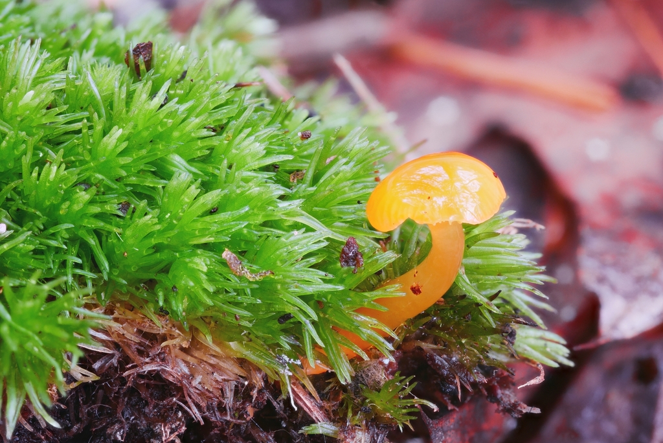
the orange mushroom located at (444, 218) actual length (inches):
1
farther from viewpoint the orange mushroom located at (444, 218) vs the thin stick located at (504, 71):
thin stick
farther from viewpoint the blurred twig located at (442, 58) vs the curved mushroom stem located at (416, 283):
blurred twig
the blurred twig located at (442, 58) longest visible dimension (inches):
3
